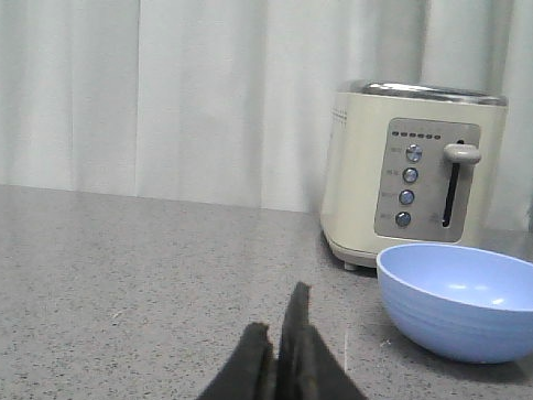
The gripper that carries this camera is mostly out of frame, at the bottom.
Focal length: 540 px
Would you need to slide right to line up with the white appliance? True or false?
true
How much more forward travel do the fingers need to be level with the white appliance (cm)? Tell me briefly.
Close to 38.5 cm.
